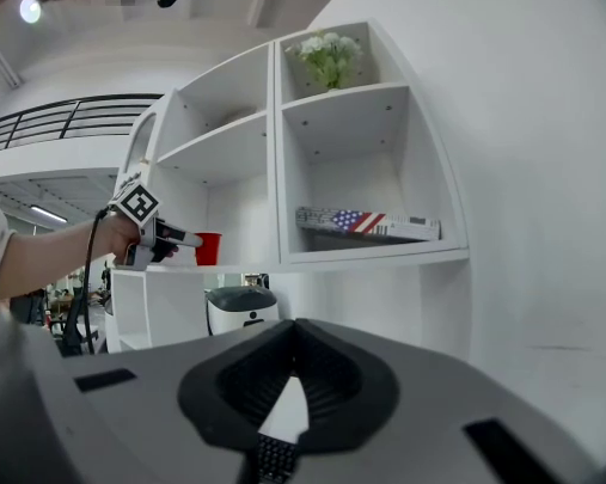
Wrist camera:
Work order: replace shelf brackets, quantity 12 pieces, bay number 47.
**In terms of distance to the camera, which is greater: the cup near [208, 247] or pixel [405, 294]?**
pixel [405, 294]

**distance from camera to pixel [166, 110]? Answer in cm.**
approximately 42.7 centimetres

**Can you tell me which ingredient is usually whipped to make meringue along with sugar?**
Egg whites

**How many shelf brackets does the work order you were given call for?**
12 pieces

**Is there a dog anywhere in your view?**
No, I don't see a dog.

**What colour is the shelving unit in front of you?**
The shelving unit is white.

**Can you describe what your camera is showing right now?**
I see a white shelving unit on a wall holding a few items, with a person's arm reaching in from the left with a hand-held device and my dark gripper in the foreground.

